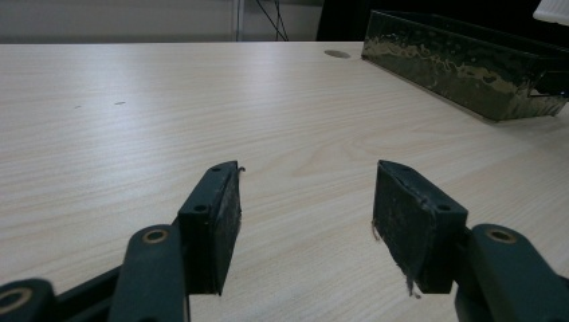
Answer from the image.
### In terms of depth, which comes first from the camera: the surface at (188, 39) or the surface at (263, 281)? Reply in plain English.
Weighing the surface at (188, 39) against the surface at (263, 281) for camera distance, the nearer is the surface at (263, 281).

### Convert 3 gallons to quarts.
12 quarts

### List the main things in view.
Gripper jaws, pale wood-grain tabletop, dark patterned box, thin dark cables

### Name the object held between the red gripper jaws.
The jaws are black, and nothing is between them.

### Which lies at the greater depth: the point seen at (337, 54) or the surface at (231, 108)? Reply in plain English.
From the camera's viewpoint, the farther of the point seen at (337, 54) and the surface at (231, 108) is the point seen at (337, 54).

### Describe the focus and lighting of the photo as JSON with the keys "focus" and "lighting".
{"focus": "slightly soft", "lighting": "indoor, with a soft glare on the left of the table"}

